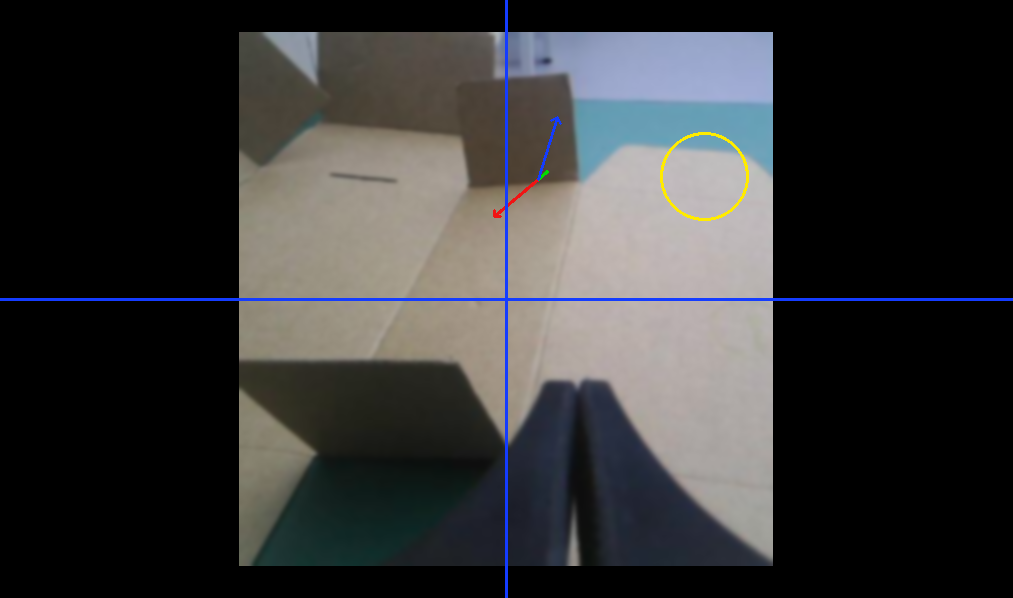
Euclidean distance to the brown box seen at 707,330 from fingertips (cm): 25.3
